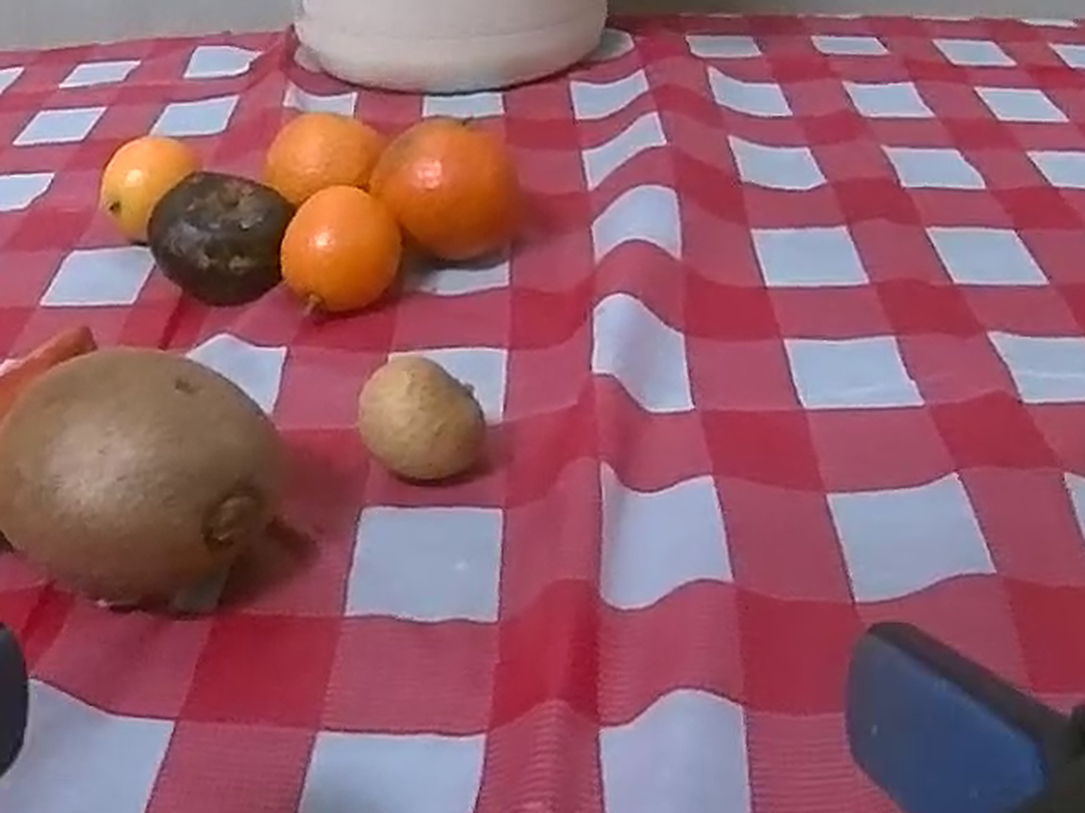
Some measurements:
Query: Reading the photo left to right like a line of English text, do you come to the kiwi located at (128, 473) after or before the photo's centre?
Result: before
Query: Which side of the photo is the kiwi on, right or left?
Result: left
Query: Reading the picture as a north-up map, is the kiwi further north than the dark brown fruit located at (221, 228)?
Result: no
